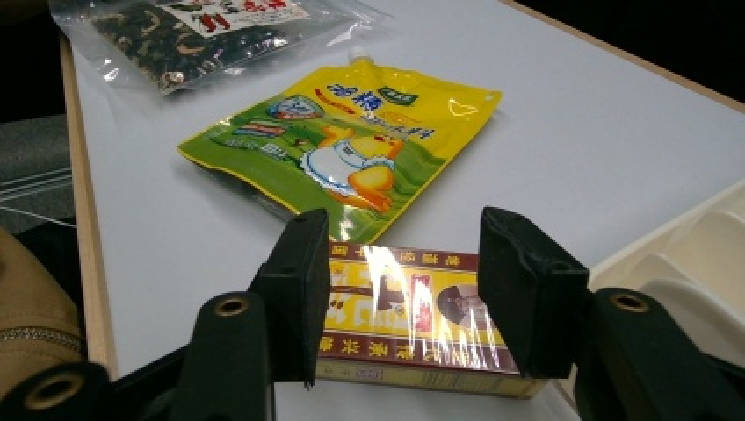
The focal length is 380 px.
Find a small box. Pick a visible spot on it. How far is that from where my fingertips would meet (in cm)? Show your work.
Where the fingertips would meet: at (402, 232), depth ≈ 11.2 cm
Small box: at (410, 337), depth ≈ 15.5 cm
Forward = object depth − fingertip depth = 15.5 − 11.2 = 4.3 cm
Right of the fingertips ≈ 0.7 cm
Down from the fingertips ≈ 4.5 cm
Total distance = √(forward² + right² + down²) = √(4.3² + 0.7² + 4.5²) = 6.3 cm
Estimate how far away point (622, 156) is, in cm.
28.9
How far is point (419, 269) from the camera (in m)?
0.178
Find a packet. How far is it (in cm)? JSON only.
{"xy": [343, 146], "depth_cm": 24.0}
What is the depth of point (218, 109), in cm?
30.3
